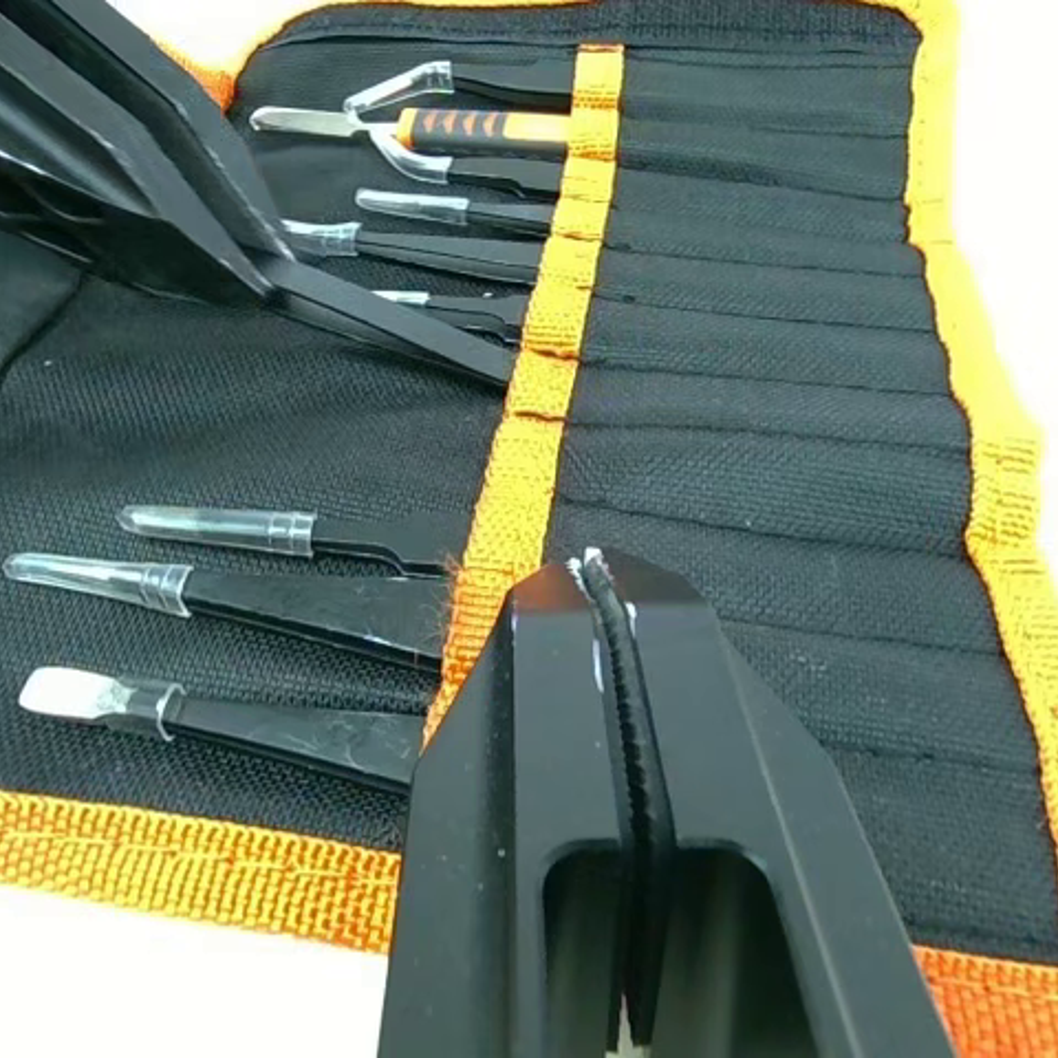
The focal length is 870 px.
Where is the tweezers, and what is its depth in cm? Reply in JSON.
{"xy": [69, 133], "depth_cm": 11.5}
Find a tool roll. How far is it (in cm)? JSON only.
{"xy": [759, 402], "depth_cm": 13.6}
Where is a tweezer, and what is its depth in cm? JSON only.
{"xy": [362, 748], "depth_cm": 10.3}
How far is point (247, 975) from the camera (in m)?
0.092
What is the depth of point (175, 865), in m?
0.097
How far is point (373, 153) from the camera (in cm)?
19.1
